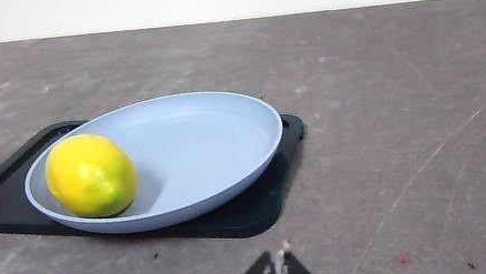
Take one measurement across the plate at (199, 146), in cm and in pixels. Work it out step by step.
True size ≈ 18.9 cm
Edge pixels: (33, 204), (281, 121)
Size in the image = √((281 − 33)² + (204 − 121)²) = 262 px
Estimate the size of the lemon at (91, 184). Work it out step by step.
True size ≈ 5.8 cm
Edge pixels: (91, 134), (91, 216)
Size in the image = 216 − 134 = 82 px
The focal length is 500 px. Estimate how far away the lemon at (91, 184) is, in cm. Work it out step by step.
Distance from the camera = focal length × true size / size in the image = 500 × 5.8 / 82 = 35.4 cm
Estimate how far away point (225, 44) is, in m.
0.69
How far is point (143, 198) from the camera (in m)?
0.38
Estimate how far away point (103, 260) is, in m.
0.34
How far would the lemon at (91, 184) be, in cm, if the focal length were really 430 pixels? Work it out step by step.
Distance from the camera = focal length × true size / size in the image = 430 × 5.8 / 82 = 30.4 cm
